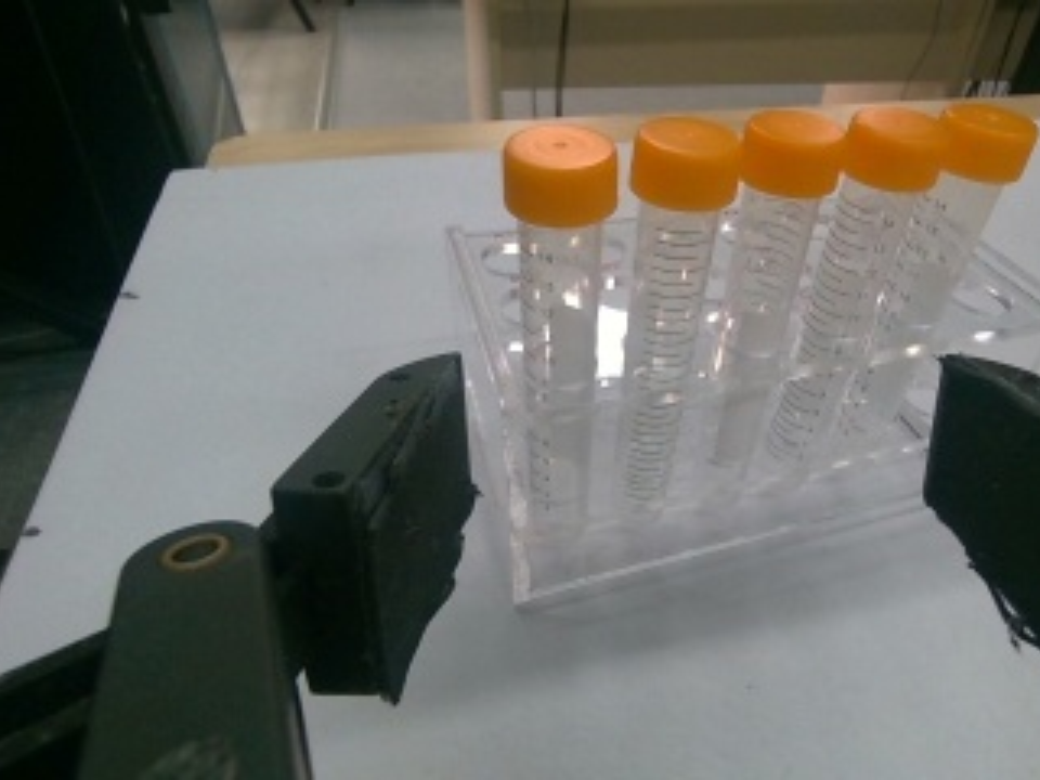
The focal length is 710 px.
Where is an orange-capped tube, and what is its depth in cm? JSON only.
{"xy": [557, 154], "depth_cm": 12.4}
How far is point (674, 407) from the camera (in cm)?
16.8
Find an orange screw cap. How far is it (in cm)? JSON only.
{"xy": [992, 134], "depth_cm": 14.8}
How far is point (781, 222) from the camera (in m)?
0.145
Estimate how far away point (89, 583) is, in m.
0.188
